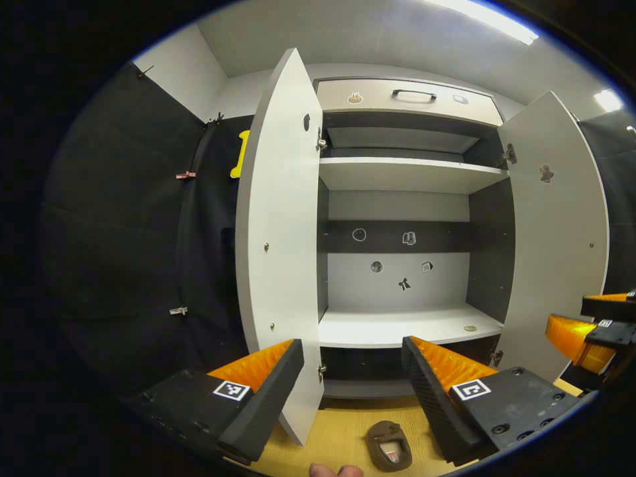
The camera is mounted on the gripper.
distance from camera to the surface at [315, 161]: 41.1 cm
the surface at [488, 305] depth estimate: 42.8 cm
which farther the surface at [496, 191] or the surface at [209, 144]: the surface at [209, 144]
